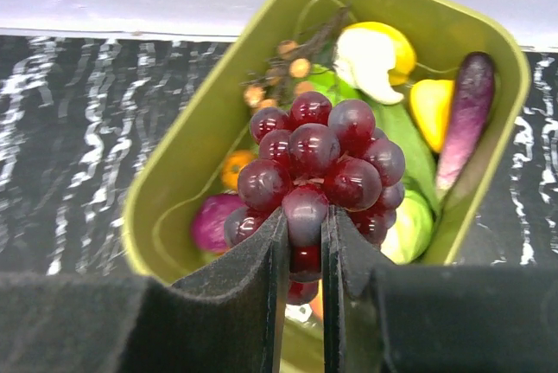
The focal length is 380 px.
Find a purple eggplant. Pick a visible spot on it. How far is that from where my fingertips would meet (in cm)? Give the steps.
Where the fingertips would meet: at (306, 212), depth: about 14.9 cm
Purple eggplant: at (473, 82), depth: about 38.7 cm
Forward = object depth - fingertip depth = 38.7 - 14.9 = 23.8 cm
Right of the fingertips: about 15.9 cm
Down from the fingertips: about -10.7 cm
Total distance = sqrt(forward^2 + right^2 + down^2) = sqrt(23.8^2 + 15.9^2 + (-10.7)^2) = 30.6 cm
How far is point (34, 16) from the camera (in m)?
0.584
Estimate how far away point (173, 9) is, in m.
0.554
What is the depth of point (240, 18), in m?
0.562
